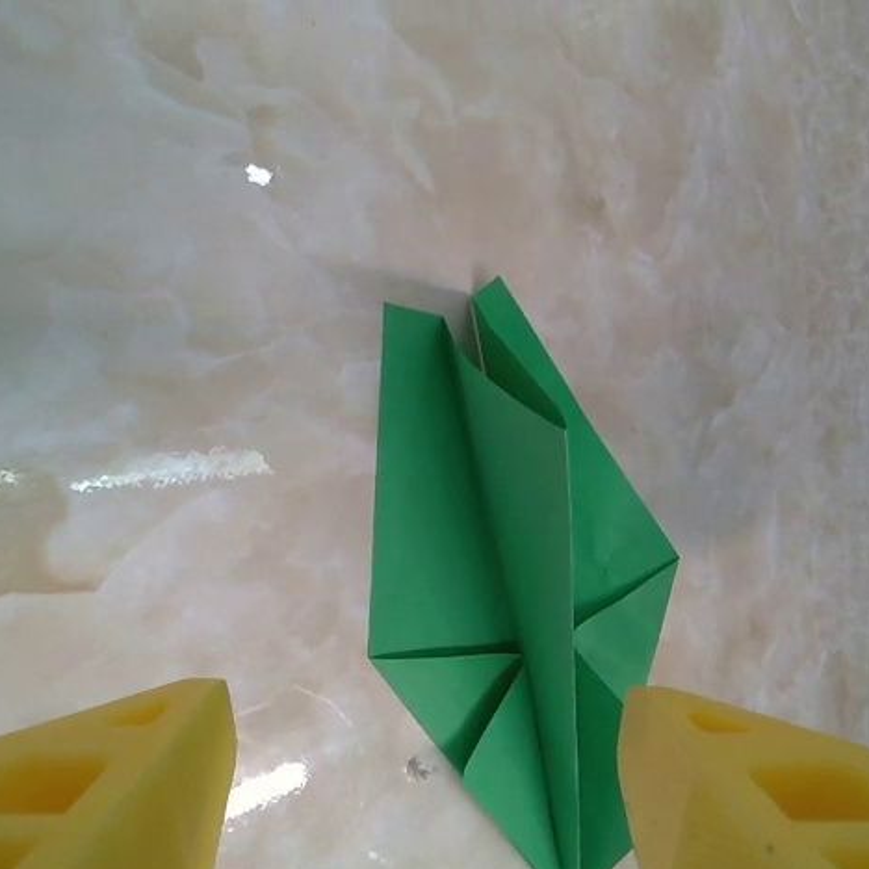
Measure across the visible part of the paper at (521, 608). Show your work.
Real size ~ 15.5 cm
Edges: (511, 839), (535, 335)
Apparent size = sqrt((535 - 511)**2 + (839 - 335)**2) = 505 px
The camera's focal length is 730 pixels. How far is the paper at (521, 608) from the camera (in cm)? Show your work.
Depth = focal length * real size / apparent size = 730 * 15.5 / 505 = 22.4 cm
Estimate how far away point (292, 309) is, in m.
0.174
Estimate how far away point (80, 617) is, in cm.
14.2
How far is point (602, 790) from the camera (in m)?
0.233
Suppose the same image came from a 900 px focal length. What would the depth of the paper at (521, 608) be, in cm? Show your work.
Depth = focal length * real size / apparent size = 900 * 15.5 / 505 = 27.6 cm
